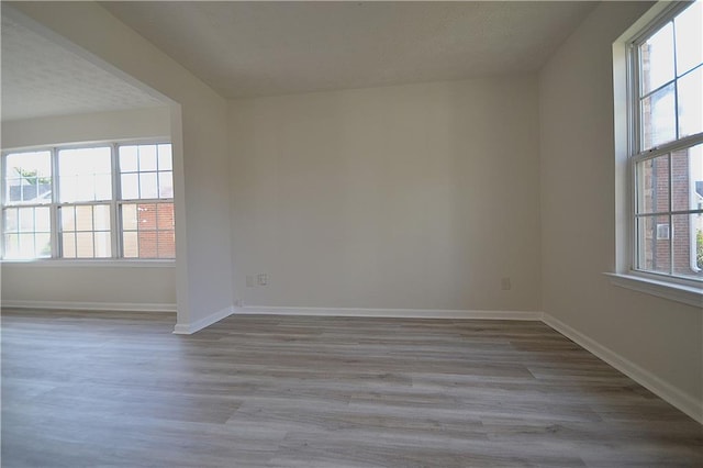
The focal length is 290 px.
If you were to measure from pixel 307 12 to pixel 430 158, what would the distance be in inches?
73.4

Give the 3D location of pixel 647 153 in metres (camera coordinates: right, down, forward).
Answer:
(1.94, -0.53, 1.88)

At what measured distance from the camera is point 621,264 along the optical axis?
6.69ft

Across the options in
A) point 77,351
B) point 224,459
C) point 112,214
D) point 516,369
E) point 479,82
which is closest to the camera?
point 224,459

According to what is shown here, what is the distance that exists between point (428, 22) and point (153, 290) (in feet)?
14.5

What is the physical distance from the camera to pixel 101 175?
404cm

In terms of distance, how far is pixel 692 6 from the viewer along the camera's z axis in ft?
5.23

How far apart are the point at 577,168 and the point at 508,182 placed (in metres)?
0.74

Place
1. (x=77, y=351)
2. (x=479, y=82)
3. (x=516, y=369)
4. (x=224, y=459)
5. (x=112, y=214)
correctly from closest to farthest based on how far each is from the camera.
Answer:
(x=224, y=459) → (x=516, y=369) → (x=77, y=351) → (x=479, y=82) → (x=112, y=214)

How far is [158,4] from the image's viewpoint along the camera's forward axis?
6.81 ft

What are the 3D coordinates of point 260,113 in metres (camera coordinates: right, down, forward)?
(-1.14, -1.51, 3.60)

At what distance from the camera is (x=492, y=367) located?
2117mm

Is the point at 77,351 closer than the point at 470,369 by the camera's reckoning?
No

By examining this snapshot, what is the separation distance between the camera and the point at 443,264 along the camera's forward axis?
3.32 metres

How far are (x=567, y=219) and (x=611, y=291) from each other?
31.0 inches

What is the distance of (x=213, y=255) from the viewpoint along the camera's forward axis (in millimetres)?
3354

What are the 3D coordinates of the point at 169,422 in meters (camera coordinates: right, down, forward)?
(-0.99, 1.02, 1.56)

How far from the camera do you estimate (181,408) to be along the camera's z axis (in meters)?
1.68

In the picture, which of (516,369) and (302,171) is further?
(302,171)

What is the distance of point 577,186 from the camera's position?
8.16 feet

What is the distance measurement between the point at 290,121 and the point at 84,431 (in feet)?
10.6

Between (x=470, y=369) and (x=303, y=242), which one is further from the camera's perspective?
(x=303, y=242)

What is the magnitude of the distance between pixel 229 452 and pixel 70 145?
4.91 m
